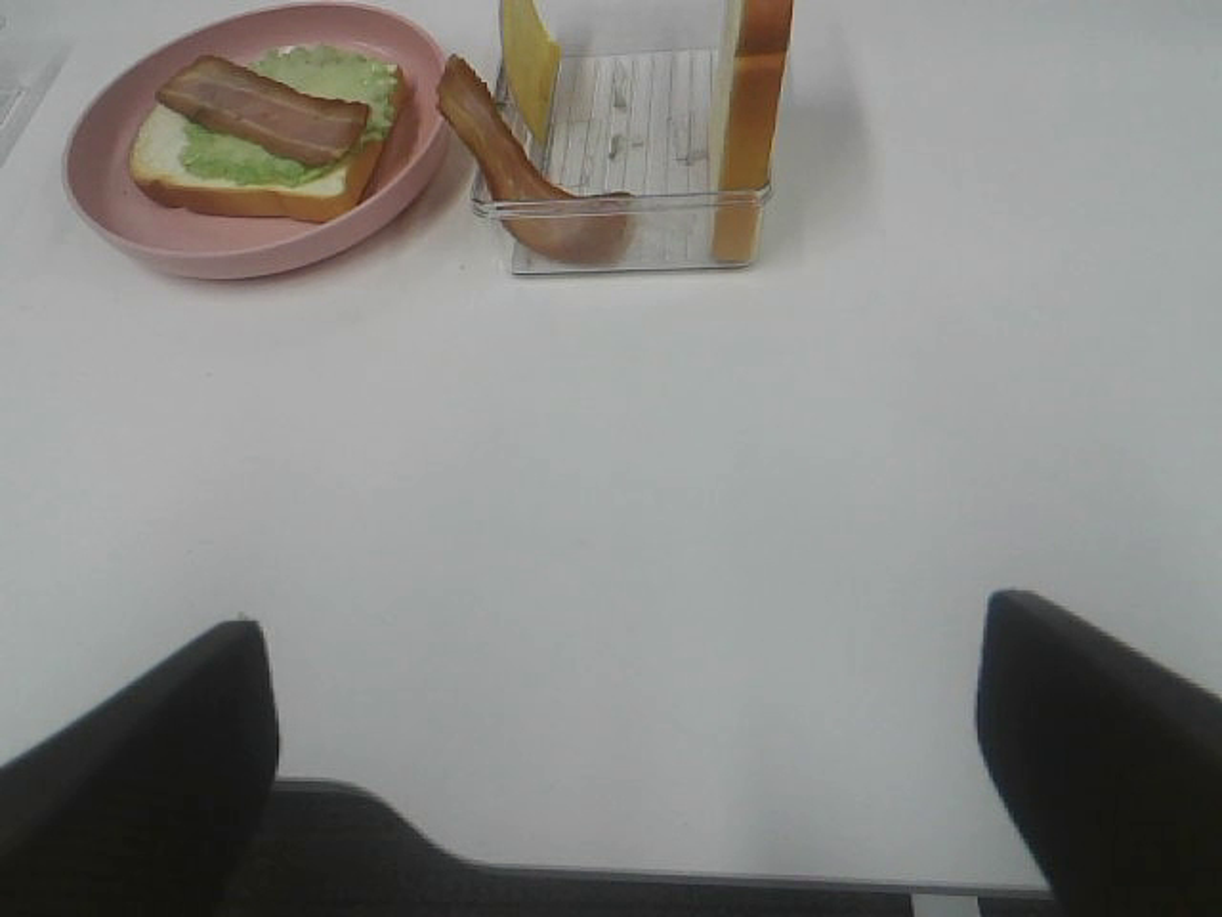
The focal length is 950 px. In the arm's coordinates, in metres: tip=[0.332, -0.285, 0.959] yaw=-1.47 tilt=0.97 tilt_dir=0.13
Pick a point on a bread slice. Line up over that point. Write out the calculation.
Bread slice: at (753, 42)
Where the gripper would land: below the image
Gap right in the image ≈ 0.053 m
Gap up in the image ≈ 0.275 m
Image right, in the arm's axes = (cos(yaw), sin(yaw)) = (cos(-1.47), sin(-1.47)) = (0.101, -0.995)
Image up, in the arm's axes = (-sin(yaw), cos(yaw)) = (0.995, 0.101)
Move = gap right · image right + gap up · image up = 0.053 · (0.101, -0.995) + 0.275 · (0.995, 0.101) = (0.279, -0.025) m
New position = tip + move = (0.332, -0.285) + (0.279, -0.025) = (0.611, -0.310) m
Length of the move = √(0.279² + (-0.025)²) = 0.280 m
Lined up before the move (within 0.02 m)? 0.280 ≥ 0.02, so no
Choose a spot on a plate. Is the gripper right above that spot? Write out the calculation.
Plate: at (184, 243)
Where the gripper would land: below the image
Gap right in the image ≈ -0.219 m
Gap up in the image ≈ 0.312 m
Image right, in the arm's axes = (cos(yaw), sin(yaw)) = (cos(-1.47), sin(-1.47)) = (0.101, -0.995)
Image up, in the arm's axes = (-sin(yaw), cos(yaw)) = (0.995, 0.101)
Move = gap right · image right + gap up · image up = -0.219 · (0.101, -0.995) + 0.312 · (0.995, 0.101) = (0.288, 0.249) m
New position = tip + move = (0.332, -0.285) + (0.288, 0.249) = (0.620, -0.036) m
Length of the move = √(0.288² + 0.249²) = 0.381 m
Lined up (within 0.02 m)? 0.381 ≥ 0.02, so no
